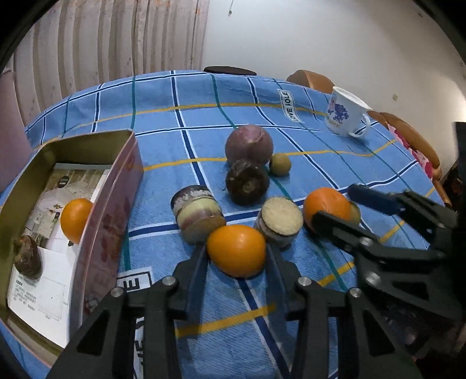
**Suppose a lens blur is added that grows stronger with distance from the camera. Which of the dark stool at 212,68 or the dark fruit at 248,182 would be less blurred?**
the dark fruit

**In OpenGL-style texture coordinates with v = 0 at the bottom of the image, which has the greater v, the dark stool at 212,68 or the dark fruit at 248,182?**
the dark stool

